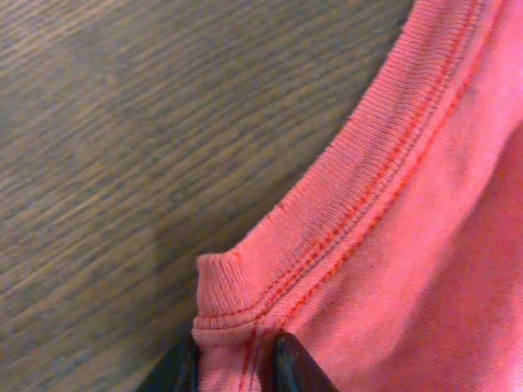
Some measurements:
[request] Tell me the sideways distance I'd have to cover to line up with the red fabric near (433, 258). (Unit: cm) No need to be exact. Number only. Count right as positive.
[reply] 5
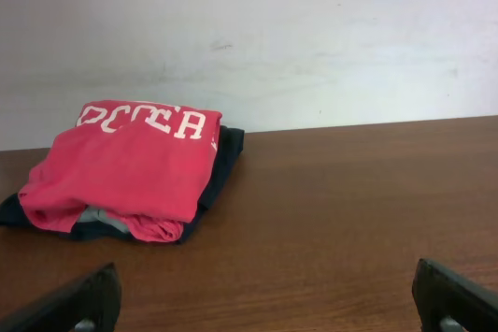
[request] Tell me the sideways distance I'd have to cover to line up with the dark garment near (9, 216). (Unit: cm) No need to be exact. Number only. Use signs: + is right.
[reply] -33
